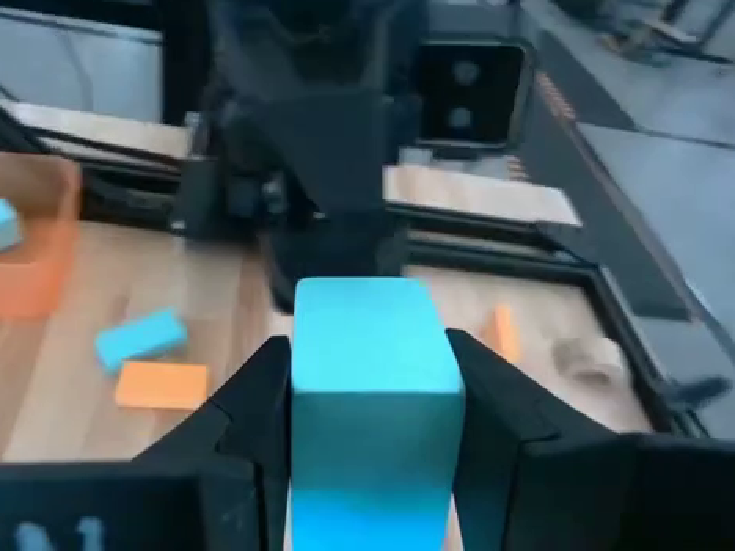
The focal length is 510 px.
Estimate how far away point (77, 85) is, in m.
0.77
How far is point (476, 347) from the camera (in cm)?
9.5
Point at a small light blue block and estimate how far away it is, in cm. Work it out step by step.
Position in the image: (145, 338)
Opposite edges: (97, 356), (181, 323)
Size in the image = sqrt((181 - 97)**2 + (356 - 323)**2) = 90 px
Actual size ~ 6.5 cm
Distance from the camera = focal length * actual size / size in the image = 510 * 6.5 / 90 = 36.8 cm
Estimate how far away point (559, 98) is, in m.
3.42
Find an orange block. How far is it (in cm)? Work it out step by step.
Position in the image: (159, 385)
Opposite edges: (119, 382), (207, 388)
Size in the image = sqrt((207 - 119)**2 + (388 - 382)**2) = 88 px
Actual size ~ 6.1 cm
Distance from the camera = focal length * actual size / size in the image = 510 * 6.1 / 88 = 35.4 cm
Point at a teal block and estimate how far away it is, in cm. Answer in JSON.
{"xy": [376, 375], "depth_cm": 8.7}
